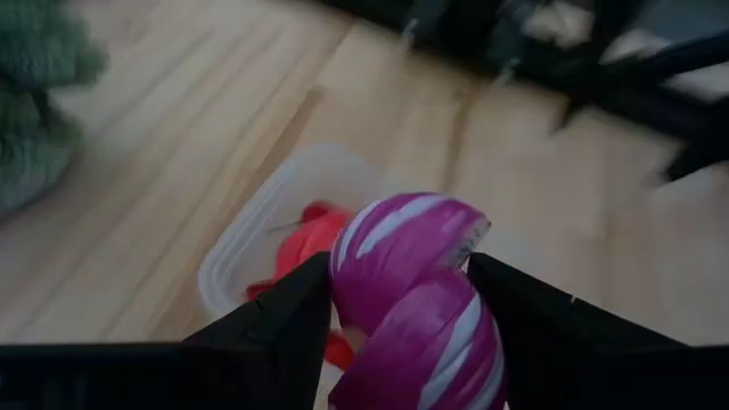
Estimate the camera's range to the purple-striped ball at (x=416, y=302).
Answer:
About 7.8 centimeters.
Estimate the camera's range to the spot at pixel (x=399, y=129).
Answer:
About 33.8 centimeters.
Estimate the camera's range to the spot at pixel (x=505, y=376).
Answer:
About 8.2 centimeters.
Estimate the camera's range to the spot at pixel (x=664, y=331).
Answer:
About 27.9 centimeters.
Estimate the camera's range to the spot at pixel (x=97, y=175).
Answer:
About 26.2 centimeters.
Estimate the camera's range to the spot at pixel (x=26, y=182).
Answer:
About 20.8 centimeters.
